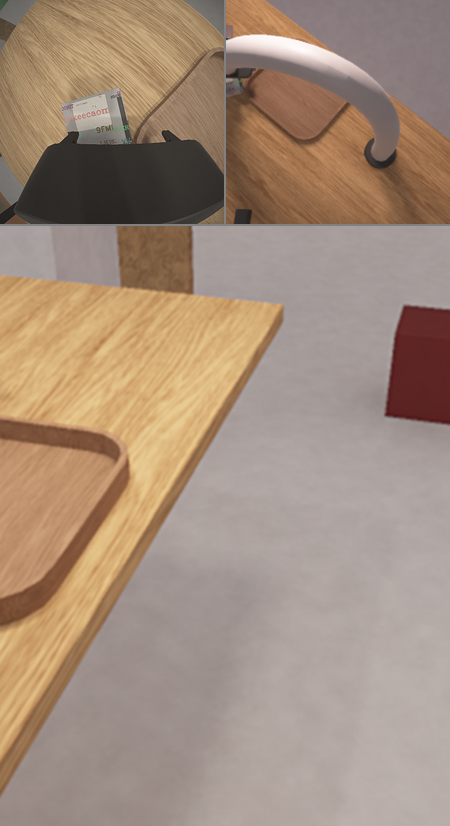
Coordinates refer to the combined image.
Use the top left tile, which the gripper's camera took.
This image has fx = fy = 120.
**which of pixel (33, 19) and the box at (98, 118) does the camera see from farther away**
Pixel (33, 19).

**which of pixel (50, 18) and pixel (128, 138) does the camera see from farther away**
Pixel (50, 18).

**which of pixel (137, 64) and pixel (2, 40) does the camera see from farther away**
Pixel (2, 40).

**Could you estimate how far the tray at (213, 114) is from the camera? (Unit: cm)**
16.0cm.

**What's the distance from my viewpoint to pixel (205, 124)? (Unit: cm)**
16.4cm.

